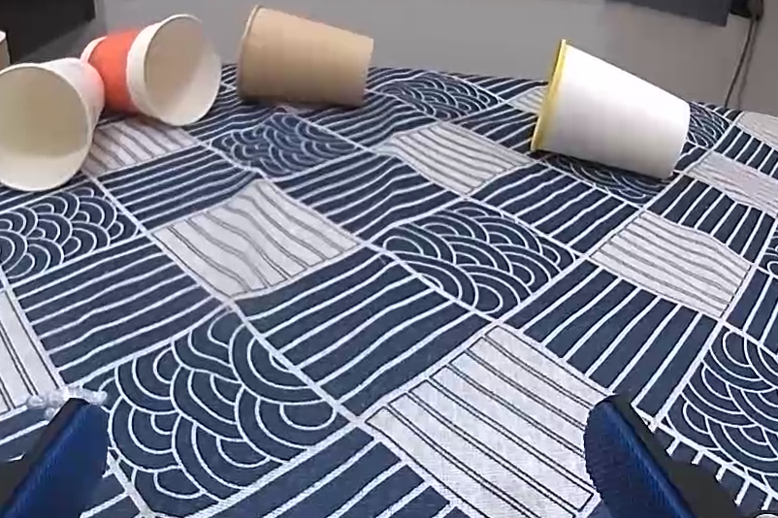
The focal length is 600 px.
how long the brown paper cup near (293, 61) is?
A) 3.5 inches
B) 1.8 inches
C) 6.8 inches
A
Quick one: is the brown paper cup near (293, 61) under 5 inches wide?
A) Yes
B) No
A
Estimate the real-world distance between the plain white cup near (35, 113) and the brown paper cup near (293, 61).
A) 4.8 inches
B) 6.9 inches
B
distance from camera to the plain white cup near (35, 113)?
A) 12.2 inches
B) 5.7 inches
A
